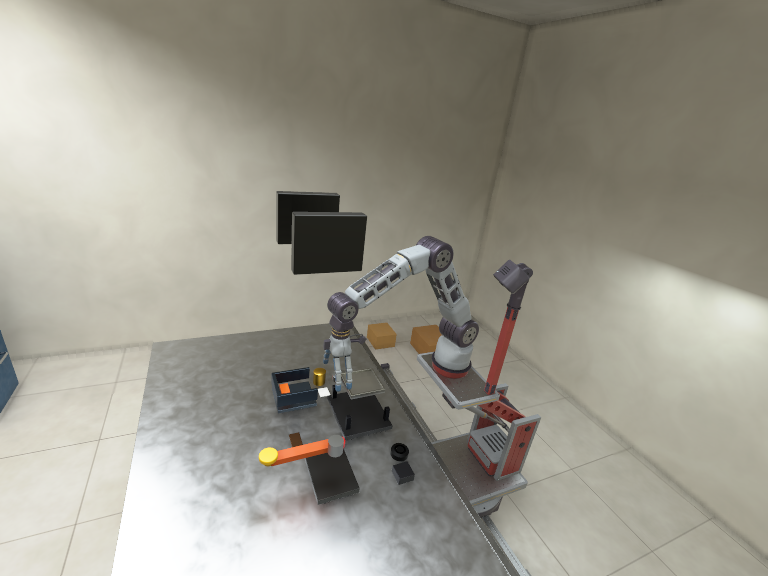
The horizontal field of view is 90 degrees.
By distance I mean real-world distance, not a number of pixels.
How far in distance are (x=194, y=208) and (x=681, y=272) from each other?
3.350 meters

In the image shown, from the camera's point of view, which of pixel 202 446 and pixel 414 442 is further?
pixel 414 442

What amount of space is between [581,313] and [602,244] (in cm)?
56.8

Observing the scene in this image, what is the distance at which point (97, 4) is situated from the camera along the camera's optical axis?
7.292ft

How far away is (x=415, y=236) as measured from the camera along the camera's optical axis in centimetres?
376.7

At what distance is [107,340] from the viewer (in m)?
3.037

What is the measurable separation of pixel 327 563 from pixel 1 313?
3.048m

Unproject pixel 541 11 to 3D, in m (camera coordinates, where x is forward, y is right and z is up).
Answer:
(2.903, 1.193, 2.094)

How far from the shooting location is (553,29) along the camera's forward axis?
10.211 ft

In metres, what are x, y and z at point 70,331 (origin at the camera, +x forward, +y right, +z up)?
(2.903, -2.373, -0.329)

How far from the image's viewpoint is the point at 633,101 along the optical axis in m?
2.578

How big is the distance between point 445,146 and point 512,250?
3.840 ft

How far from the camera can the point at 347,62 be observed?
287.1cm

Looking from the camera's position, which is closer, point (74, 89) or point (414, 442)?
point (414, 442)

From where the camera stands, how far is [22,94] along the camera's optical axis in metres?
2.258

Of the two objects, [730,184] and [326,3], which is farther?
[326,3]

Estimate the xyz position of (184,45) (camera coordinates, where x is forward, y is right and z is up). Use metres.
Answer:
(2.455, -1.277, 1.553)

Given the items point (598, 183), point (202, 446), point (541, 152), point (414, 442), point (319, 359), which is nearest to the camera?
point (202, 446)

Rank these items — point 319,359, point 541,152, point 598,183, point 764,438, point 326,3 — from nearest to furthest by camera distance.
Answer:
1. point 319,359
2. point 764,438
3. point 326,3
4. point 598,183
5. point 541,152

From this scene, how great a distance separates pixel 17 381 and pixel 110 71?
7.058ft

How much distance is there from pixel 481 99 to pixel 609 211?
1508 millimetres

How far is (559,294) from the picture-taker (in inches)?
127.53

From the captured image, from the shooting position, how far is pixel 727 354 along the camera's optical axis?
2.199 metres
